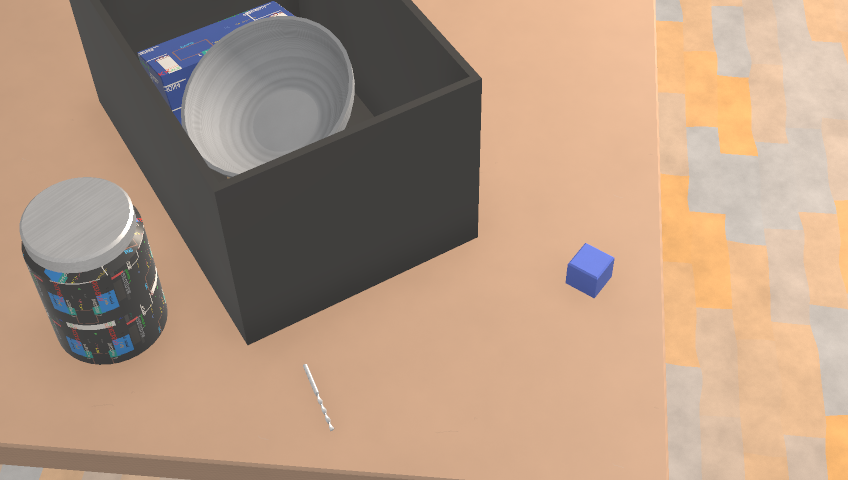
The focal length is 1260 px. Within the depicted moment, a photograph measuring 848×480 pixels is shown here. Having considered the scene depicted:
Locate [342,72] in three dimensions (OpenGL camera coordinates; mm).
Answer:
(-62, 127, -954)

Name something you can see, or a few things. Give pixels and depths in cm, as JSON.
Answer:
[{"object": "bowl", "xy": [267, 93], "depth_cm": 98.8}]

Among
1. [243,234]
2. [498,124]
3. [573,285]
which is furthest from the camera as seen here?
[498,124]

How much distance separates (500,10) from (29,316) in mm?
504

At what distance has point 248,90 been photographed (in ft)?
3.25

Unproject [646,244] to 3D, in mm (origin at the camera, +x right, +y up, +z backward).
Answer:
(174, -4, -982)

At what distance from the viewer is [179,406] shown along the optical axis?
2.934 ft

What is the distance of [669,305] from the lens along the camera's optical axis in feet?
6.43

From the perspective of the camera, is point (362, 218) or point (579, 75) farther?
point (579, 75)

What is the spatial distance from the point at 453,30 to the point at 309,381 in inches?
15.52

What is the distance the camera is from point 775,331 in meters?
1.93

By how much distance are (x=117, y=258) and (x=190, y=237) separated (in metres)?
0.12

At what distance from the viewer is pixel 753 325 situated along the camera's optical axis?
6.347 feet

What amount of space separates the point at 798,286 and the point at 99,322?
1.38 metres

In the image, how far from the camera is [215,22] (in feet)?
3.58

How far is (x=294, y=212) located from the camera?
85.1 cm

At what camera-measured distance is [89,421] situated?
2.912 ft
